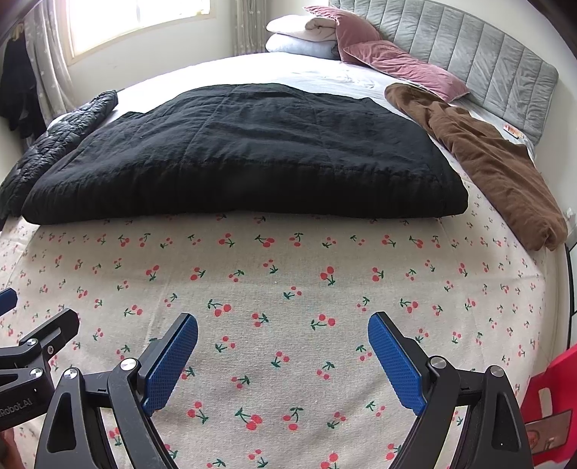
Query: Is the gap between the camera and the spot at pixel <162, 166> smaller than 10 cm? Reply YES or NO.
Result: NO
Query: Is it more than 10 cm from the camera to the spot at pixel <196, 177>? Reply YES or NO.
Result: YES
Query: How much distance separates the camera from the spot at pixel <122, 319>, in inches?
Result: around 5.9 in
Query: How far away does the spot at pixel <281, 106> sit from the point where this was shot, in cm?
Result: around 30.7 cm
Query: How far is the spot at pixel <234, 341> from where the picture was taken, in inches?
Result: around 5.8 in
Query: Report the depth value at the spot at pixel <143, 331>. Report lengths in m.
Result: around 0.146 m
